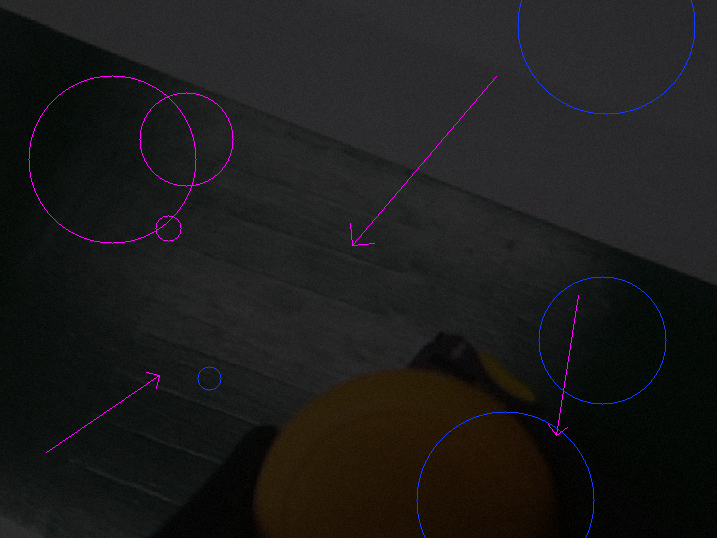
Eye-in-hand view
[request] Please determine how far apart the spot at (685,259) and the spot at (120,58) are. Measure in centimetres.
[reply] ~22.0 cm
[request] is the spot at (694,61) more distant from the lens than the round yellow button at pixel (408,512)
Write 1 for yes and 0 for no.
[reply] 1
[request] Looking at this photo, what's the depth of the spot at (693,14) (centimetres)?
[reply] That's 30.8 cm.
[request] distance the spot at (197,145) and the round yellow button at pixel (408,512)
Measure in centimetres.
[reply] 18.4 cm or so.
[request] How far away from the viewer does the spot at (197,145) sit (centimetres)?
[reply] Maybe 24.8 cm.
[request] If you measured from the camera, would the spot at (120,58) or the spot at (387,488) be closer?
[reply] I'd say the spot at (387,488).
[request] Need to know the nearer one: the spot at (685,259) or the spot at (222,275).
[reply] The spot at (222,275) is nearer.
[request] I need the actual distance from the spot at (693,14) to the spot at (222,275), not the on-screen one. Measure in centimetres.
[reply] Roughly 22.1 cm.
